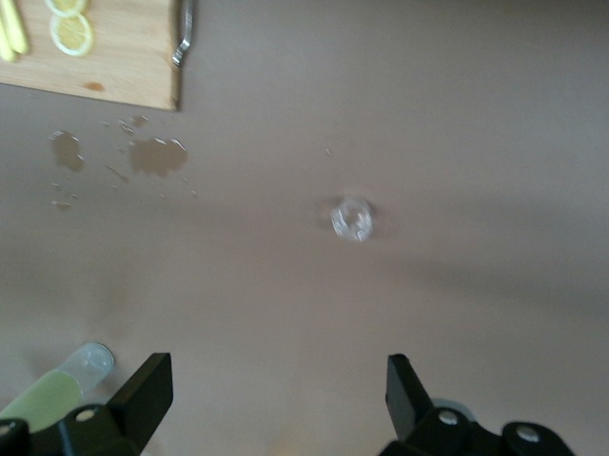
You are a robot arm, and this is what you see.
[INFO] viewer distance to the cup at [353, 218] (millimeters): 526
[INFO] point [390, 217] distance from viewpoint (millimeters): 515
[INFO] nearer of point [253, 145] and point [25, 270]: point [253, 145]
[INFO] depth of point [517, 377] (millimeters): 551
[INFO] point [169, 134] depth from viewpoint (millimeters): 540
[INFO] depth at point [540, 174] (millimeters): 464
[INFO] point [32, 356] camera distance (millimeters): 729
[INFO] point [25, 270] distance from the cup at [353, 218] (millimeters): 606
